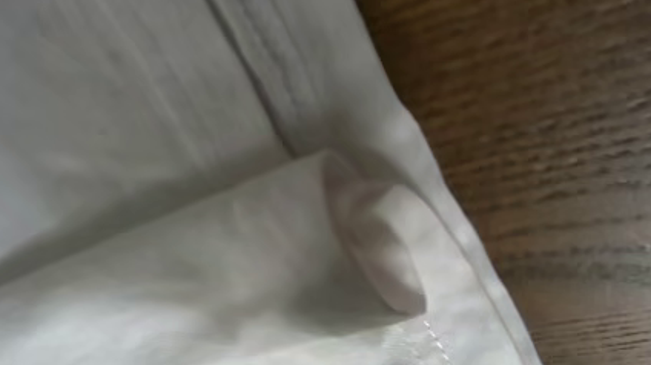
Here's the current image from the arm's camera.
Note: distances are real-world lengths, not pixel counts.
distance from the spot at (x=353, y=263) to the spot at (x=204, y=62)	5.0 centimetres.
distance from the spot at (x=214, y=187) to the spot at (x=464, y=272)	5.5 centimetres.
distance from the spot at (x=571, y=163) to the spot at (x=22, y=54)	11.6 centimetres.
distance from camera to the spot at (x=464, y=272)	9.9 centimetres.
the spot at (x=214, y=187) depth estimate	10.8 centimetres.
